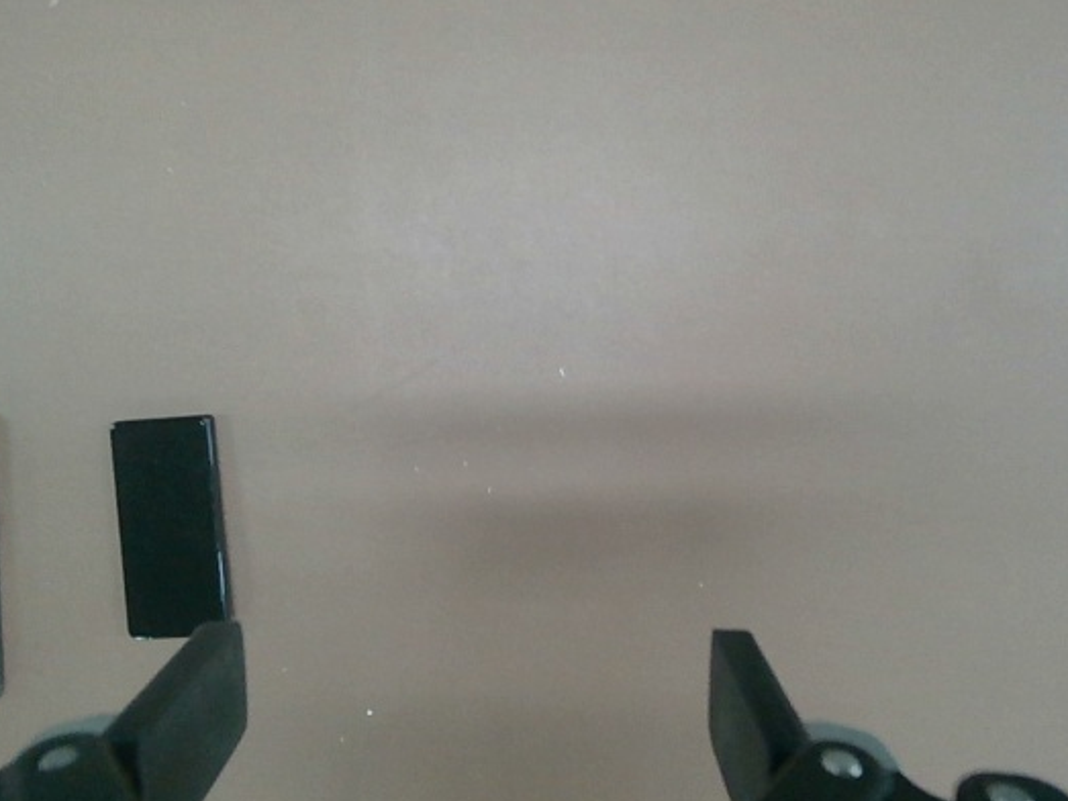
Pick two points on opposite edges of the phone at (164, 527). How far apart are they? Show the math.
Physical size ≈ 7.7 cm
Edges: (118, 532), (224, 522)
Size in pixels = √((224 - 118)² + (532 - 522)²) = 106 px
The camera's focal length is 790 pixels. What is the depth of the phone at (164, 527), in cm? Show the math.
Depth = focal length × physical size / size in pixels = 790 × 7.7 / 106 = 57.4 cm
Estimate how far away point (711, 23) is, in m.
0.54
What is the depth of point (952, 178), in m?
0.54
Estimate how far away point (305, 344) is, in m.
0.56
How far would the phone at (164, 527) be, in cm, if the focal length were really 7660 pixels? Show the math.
Depth = focal length × physical size / size in pixels = 7660 × 7.7 / 106 = 556.4 cm
